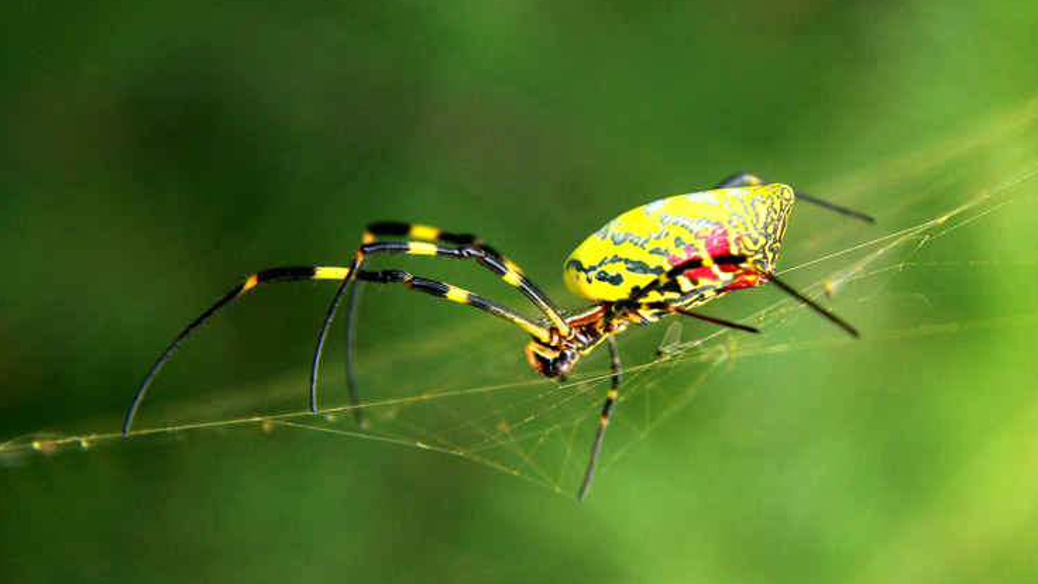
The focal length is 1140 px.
What's the distance from my viewpoint to the spider at pixel x=597, y=271, in cm? Number only.
10.0
